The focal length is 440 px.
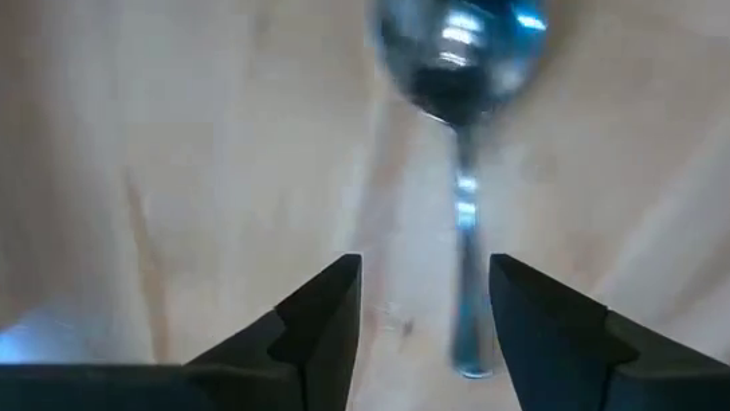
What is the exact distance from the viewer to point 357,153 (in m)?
0.14

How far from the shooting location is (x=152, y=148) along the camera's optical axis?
0.519 feet

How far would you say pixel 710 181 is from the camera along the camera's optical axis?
4.81 inches

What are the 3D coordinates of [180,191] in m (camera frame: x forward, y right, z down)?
(0.168, -0.070, -0.005)

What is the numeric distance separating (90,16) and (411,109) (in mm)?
100

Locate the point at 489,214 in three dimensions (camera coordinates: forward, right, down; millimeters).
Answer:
(146, 42, 3)

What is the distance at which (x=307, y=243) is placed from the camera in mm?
171

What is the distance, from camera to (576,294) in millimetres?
79

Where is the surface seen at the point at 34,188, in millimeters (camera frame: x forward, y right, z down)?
(183, -135, -7)

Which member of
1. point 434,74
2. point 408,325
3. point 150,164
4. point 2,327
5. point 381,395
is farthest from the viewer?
point 2,327

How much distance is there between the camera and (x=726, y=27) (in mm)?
99

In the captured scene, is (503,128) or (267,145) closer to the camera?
(503,128)

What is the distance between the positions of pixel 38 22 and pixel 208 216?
0.267 ft

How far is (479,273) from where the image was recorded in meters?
0.16

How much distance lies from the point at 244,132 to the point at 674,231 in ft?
0.47

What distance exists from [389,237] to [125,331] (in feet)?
0.54

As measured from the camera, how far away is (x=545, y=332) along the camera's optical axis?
0.248ft

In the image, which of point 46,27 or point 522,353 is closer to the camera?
point 522,353

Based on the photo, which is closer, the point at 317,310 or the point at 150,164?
the point at 317,310

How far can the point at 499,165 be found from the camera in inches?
5.27

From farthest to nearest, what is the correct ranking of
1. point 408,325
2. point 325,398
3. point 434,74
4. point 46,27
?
point 408,325, point 46,27, point 434,74, point 325,398

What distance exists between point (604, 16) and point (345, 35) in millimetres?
67

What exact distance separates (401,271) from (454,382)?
0.07 metres
